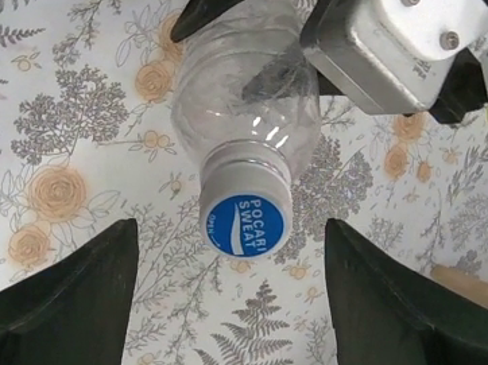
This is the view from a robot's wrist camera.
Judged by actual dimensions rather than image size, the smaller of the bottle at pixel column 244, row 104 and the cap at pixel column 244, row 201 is the cap.
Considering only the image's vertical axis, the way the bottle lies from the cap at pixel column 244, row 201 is up.
